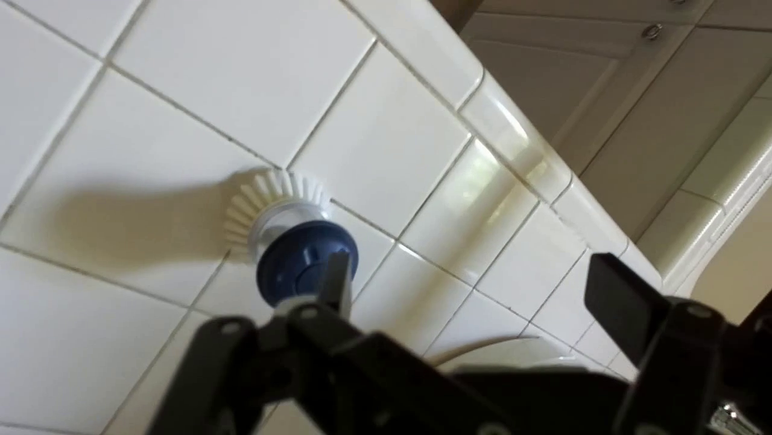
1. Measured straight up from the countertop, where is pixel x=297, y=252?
It's 3.0 in up.
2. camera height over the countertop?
The camera is at 10.8 in.
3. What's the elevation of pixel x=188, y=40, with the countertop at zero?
Its height is 0.0 in.
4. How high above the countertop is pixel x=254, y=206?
It's 0.6 in up.
